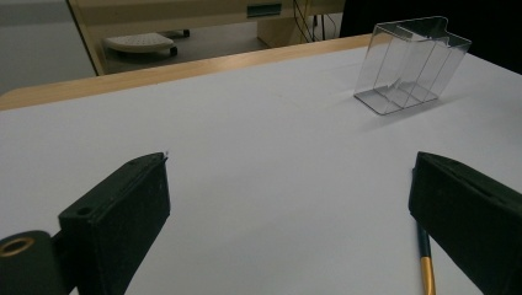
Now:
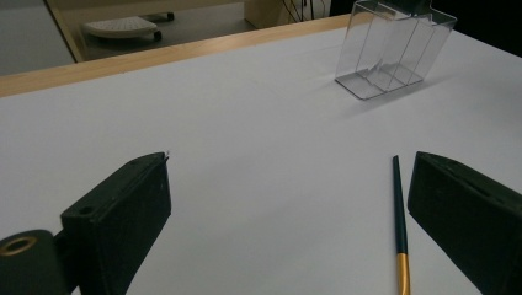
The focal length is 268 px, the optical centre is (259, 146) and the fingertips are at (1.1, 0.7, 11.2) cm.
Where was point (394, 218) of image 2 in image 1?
[416, 225]
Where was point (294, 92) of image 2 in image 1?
[316, 106]
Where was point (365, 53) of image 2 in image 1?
[383, 72]
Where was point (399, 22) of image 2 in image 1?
[417, 44]
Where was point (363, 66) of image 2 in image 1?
[381, 84]
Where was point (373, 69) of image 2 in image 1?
[391, 87]
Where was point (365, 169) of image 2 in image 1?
[384, 179]
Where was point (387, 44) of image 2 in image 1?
[405, 64]
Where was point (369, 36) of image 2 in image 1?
[388, 56]
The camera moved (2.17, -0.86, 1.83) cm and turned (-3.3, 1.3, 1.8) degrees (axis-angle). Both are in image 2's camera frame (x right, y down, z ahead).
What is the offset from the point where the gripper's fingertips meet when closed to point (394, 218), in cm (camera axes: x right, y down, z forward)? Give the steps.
Same point in image 1: (416, 225)
Lens distortion: small
Corrected for the turn = (416, 225) rotated by (3.3, -1.3, -1.8) degrees = (408, 203)
Shift in y = 203 − 218 = -15 px
Pixels from centre = 203 − 146 = 57 px
Depth = (focal length × move down − pixels from centre × move ahead) / shift = (268 × (-0.86) − 57 × 1.83) / (-15) = (-230.48 − 104.31) / (-15) = -334.79 / (-15) = 22.3 cm
Right of the camera = (x − centre x) × depth / focal length = (394 − 259) × 22.3 / 268 = 11.2 cm
Down from the camera = (y − centre y) × depth / focal length = (218 − 146) × 22.3 / 268 = 6.0 cm
Offset = (right, down, depth) − fingertips = (11.2, 6.0, 22.3) − (1.1, 0.7, 11.2) = (10.1, 5.3, 11.1) cm
Between the fingers? no
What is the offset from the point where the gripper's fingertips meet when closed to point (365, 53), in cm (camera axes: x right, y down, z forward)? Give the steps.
Same point in image 1: (383, 72)
Lens distortion: small, but the parallax is too slight for a reliable depth
Depth by eye ≈ 30.5 cm
Right of the camera ≈ 12.1 cm
Down from the camera ≈ -10.8 cm
Offset = (right, down, depth) − fingertips = (12.1, -10.8, 30.5) − (1.1, 0.7, 11.2) = (11.0, -11.5, 19.3) cm
Between the fingers? no
